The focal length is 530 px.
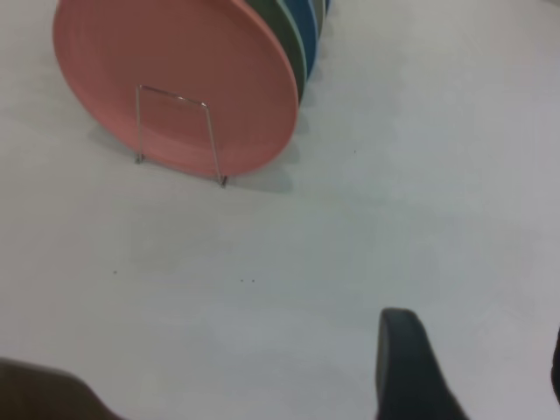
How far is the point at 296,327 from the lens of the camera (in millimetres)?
438

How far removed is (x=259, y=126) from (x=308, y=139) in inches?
3.59

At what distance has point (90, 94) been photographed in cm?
47.7

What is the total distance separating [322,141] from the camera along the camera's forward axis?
54.1 cm

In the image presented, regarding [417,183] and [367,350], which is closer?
[367,350]

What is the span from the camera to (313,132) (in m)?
0.546

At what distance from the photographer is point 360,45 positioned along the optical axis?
61.7cm

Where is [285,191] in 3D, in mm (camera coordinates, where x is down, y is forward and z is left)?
(-22, 506, -10)

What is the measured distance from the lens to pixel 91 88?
47.4 centimetres

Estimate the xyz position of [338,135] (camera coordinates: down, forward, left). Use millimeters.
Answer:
(-82, 546, -64)

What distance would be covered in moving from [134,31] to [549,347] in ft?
1.400

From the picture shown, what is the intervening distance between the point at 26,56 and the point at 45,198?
182mm

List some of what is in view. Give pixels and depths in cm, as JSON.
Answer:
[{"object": "plate", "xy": [176, 61], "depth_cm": 43.7}, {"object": "rack", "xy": [172, 95], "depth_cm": 46.3}]

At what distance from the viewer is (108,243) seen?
18.25 inches

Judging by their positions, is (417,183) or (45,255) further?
(417,183)

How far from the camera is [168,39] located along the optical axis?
1.384ft

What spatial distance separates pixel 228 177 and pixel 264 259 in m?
0.093

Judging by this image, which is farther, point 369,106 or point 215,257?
point 369,106
